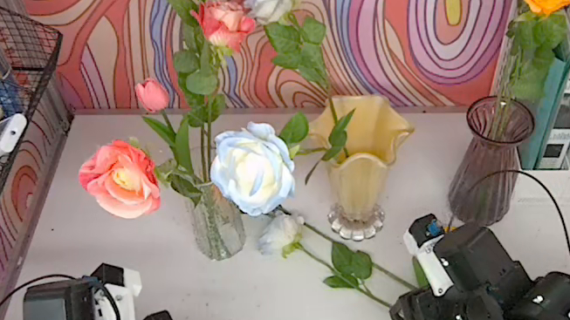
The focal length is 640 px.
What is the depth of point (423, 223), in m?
0.77
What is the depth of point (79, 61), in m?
1.18
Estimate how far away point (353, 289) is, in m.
0.98
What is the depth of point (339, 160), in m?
0.85
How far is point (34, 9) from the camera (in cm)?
108.0
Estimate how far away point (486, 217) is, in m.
1.03
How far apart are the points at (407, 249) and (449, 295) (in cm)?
8.0
